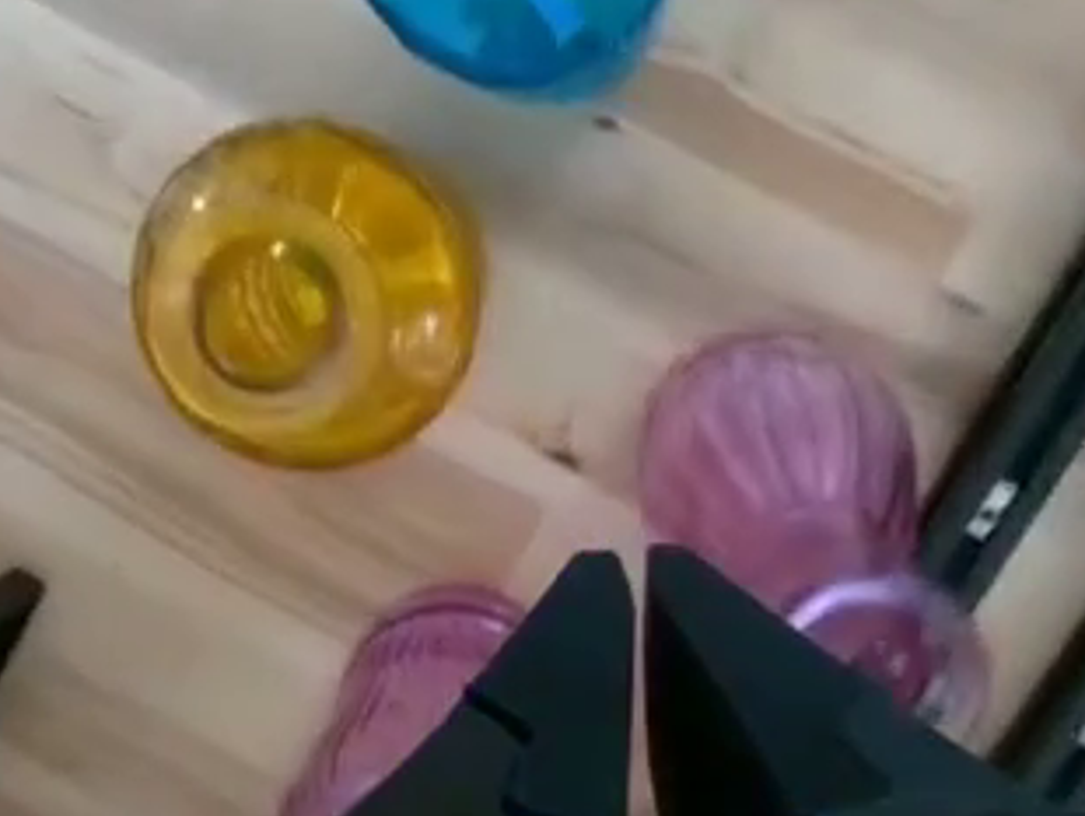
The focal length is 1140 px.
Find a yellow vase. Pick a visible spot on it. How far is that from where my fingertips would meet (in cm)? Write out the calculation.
Where the fingertips would meet: pixel (633, 598), depth ≈ 10.9 cm
Yellow vase: pixel (309, 267), depth ≈ 21.2 cm
Ahead = object depth - fingertip depth = 21.2 - 10.9 = 10.3 cm
Right of the fingertips ≈ -5.0 cm
Down from the fingertips ≈ -4.4 cm
Straight-line distance = √(ahead² + right² + down²) = √(10.3² + (-5.0)² + (-4.4)²) = 12.3 cm
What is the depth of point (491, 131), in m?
0.299
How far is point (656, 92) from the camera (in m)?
0.293
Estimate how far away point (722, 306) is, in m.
0.304
